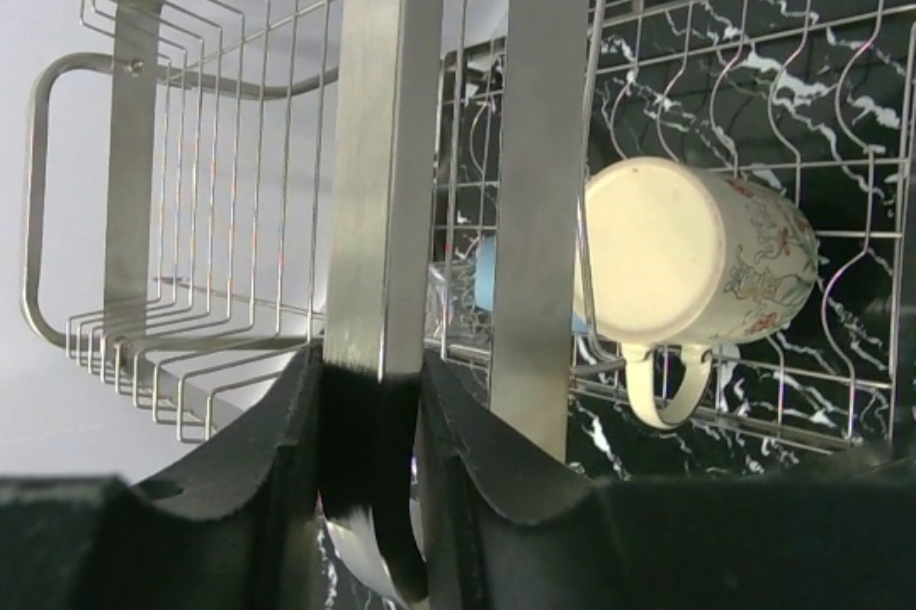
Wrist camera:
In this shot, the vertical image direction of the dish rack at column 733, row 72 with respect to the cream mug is up.
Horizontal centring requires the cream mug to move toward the left.
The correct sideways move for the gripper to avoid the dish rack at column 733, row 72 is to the left.
